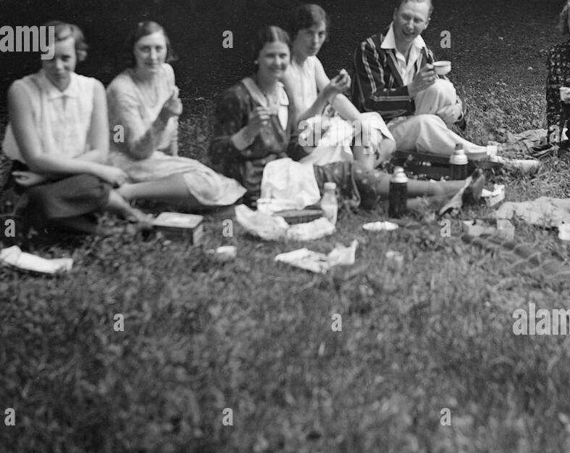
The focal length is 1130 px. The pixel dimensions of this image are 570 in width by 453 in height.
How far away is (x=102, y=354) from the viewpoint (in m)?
5.32

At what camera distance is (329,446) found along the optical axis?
509cm

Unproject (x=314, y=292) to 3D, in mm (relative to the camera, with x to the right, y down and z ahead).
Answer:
(154, 338, 5845)

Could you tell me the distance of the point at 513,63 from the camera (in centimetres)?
752

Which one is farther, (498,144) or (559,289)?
(498,144)

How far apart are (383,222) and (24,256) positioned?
203cm

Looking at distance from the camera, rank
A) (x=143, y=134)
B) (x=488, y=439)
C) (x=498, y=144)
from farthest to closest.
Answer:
(x=498, y=144), (x=143, y=134), (x=488, y=439)

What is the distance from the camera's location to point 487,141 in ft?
24.2

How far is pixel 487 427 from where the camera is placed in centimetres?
519

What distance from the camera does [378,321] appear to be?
225 inches

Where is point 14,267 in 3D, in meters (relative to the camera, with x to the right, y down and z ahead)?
(-1.38, 0.21, 5.87)

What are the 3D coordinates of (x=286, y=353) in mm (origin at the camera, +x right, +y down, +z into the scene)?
(8, 605, 5438)

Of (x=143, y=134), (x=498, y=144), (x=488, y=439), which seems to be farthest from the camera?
(x=498, y=144)

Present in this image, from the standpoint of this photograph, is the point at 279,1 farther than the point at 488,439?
Yes

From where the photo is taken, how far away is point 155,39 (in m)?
6.07

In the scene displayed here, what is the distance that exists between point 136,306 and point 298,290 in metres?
0.86

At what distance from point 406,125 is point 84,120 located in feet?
6.66

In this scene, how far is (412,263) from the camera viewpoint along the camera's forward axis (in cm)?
618

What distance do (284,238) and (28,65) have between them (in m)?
1.66

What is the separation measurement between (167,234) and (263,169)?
0.70 meters

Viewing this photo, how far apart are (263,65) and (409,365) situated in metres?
1.93

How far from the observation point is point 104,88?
5951 mm
